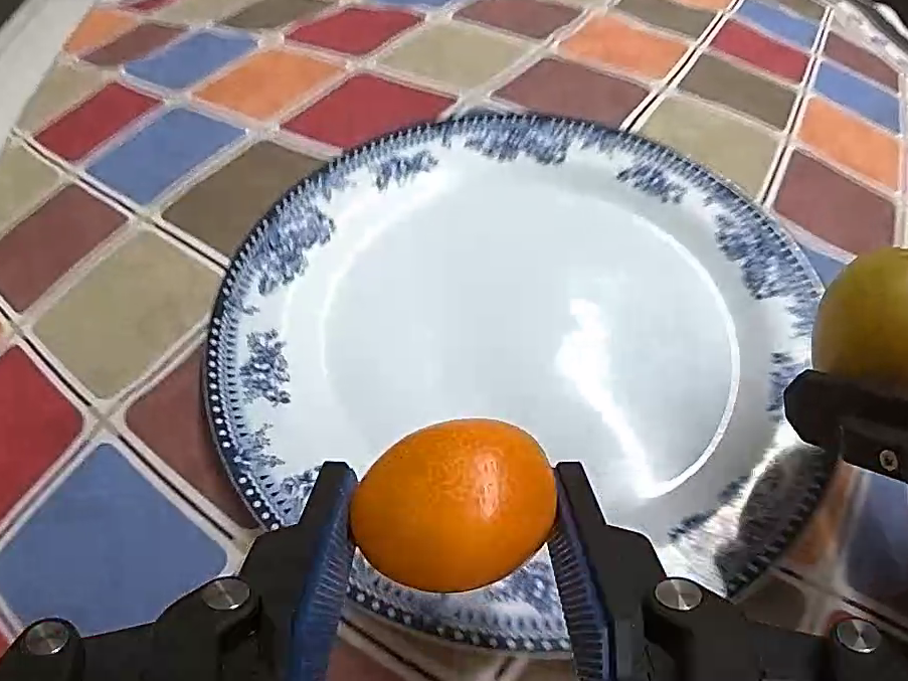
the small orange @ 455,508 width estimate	4 centimeters
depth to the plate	22 centimeters
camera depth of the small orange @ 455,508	10 centimeters
